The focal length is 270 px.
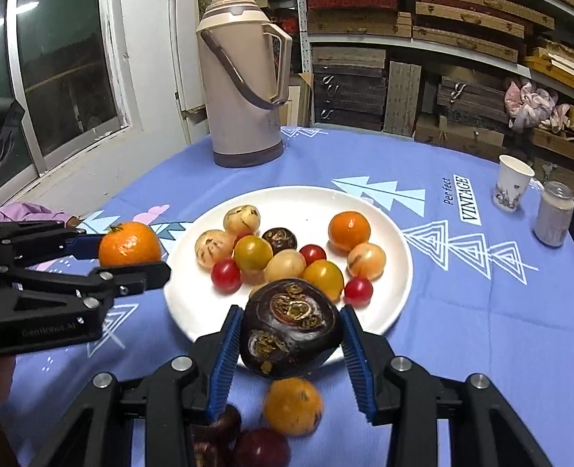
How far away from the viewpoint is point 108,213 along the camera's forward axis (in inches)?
17.13

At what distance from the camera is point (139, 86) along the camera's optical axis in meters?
1.156

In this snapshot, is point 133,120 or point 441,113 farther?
point 133,120

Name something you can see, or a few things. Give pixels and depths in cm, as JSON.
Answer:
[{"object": "dark fruit", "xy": [215, 435], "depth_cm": 14.3}, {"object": "yellow-orange fruit", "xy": [292, 405], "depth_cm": 15.4}, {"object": "dark purple mangosteen", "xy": [290, 328], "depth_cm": 10.0}, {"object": "red plum", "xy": [261, 449], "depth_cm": 13.0}, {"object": "blue tablecloth", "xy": [471, 308], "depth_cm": 23.3}, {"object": "plate", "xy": [387, 232], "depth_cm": 29.4}]

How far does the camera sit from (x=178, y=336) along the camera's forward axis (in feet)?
0.786

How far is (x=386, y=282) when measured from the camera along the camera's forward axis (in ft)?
0.846

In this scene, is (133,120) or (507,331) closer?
(507,331)

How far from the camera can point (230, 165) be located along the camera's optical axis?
54.9 centimetres

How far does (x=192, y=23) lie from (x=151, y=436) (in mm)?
1854

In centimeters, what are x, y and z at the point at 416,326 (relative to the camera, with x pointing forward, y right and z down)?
(22.8, 12.4, 8.8)

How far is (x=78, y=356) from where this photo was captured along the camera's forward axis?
0.693 feet

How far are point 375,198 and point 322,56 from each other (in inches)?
47.20

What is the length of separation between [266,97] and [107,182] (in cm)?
112.1

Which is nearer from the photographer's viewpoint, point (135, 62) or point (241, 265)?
point (241, 265)

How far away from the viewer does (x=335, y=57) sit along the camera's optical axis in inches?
46.85

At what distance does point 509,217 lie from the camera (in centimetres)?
34.9

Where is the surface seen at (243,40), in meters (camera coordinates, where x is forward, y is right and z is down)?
(0.398, -0.079, -0.351)

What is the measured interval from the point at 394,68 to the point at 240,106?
3.448ft
